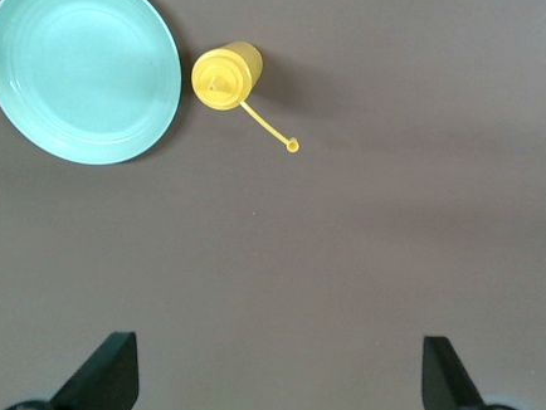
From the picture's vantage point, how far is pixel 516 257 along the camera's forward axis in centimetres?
57.7

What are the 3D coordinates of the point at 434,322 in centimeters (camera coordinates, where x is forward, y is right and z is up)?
(62.1, 20.8, -15.1)

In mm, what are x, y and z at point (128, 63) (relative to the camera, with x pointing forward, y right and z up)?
(517, -151, 150)

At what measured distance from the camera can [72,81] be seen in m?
0.530

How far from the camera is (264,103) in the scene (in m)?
0.529

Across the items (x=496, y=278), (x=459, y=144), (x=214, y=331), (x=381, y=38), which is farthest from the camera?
(x=214, y=331)

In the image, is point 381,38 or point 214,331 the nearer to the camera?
point 381,38

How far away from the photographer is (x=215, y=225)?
591 mm

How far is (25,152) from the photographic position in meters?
0.574

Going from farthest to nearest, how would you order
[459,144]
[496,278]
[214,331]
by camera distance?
[214,331]
[496,278]
[459,144]

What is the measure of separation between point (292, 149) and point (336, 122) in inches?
5.64

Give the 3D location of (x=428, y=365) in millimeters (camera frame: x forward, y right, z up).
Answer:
(141, 45, -46)

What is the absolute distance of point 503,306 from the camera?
60.5 centimetres

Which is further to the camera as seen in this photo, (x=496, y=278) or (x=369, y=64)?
(x=496, y=278)

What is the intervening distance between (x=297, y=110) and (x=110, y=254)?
291 millimetres

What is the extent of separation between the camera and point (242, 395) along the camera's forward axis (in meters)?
0.686

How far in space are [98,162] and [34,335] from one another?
276 mm

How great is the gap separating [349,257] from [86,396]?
1.607 ft

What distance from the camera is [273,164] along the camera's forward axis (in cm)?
55.5

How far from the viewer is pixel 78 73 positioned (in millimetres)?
526

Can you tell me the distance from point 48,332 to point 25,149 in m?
0.248

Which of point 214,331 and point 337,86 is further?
point 214,331

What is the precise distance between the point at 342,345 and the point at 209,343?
17.4 cm
